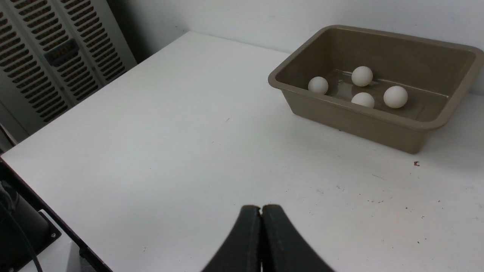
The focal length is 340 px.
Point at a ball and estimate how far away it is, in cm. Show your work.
Pixel: (362, 76)
Endpoints: (362, 66), (362, 86)
Apparent size = 86 - 66 = 20 px
Actual size ≈ 3.9 cm
Distance = focal length * actual size / apparent size = 340 * 3.9 / 20 = 66.3 cm
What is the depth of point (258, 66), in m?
0.838
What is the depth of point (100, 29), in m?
1.042
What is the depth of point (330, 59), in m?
0.742
